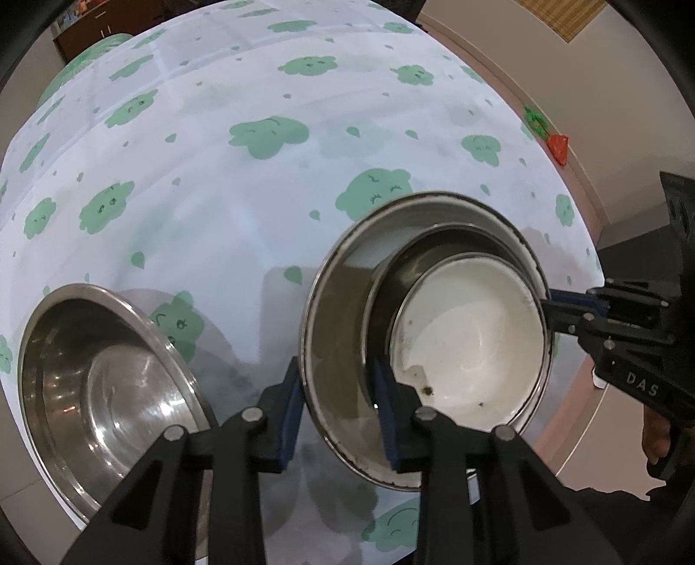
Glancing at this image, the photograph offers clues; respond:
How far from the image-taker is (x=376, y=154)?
8.06 inches

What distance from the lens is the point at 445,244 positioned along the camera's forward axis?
13.3cm

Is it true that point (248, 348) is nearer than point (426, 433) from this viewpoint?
No

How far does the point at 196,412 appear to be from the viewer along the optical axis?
3.78 inches

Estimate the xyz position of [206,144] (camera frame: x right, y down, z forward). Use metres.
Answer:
(-0.112, -0.128, 0.176)

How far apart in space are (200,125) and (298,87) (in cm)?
10.3

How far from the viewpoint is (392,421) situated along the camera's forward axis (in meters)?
0.080

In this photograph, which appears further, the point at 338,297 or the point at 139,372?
the point at 139,372

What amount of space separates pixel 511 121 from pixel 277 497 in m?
0.506

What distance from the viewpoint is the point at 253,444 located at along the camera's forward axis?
0.069m

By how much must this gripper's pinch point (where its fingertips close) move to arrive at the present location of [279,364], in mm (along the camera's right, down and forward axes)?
(-39, 9, 37)

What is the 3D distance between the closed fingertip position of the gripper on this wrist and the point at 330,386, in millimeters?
15

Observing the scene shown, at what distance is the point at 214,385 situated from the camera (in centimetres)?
15.8

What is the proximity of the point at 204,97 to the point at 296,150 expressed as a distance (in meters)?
0.127

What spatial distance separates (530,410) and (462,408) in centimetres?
4.9

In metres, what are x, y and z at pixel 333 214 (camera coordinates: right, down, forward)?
(-0.005, -0.061, 0.189)

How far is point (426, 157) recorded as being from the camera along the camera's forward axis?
21.4 cm

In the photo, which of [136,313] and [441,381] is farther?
[441,381]

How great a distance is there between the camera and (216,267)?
0.551 feet

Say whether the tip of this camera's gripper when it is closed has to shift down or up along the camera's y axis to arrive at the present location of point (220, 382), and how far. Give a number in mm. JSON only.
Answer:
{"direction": "down", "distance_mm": 22}

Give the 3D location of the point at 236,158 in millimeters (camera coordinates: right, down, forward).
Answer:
(-82, -110, 179)

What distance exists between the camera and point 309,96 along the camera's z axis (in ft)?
0.660

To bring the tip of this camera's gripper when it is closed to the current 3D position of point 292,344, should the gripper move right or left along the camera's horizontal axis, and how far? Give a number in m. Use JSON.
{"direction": "left", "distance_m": 0.031}

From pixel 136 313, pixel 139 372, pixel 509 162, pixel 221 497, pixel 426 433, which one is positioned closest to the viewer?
pixel 221 497

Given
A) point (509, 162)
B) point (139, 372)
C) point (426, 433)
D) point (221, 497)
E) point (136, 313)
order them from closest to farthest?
point (221, 497)
point (426, 433)
point (136, 313)
point (139, 372)
point (509, 162)

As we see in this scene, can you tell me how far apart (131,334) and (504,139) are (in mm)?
425

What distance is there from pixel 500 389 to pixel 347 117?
0.253 meters
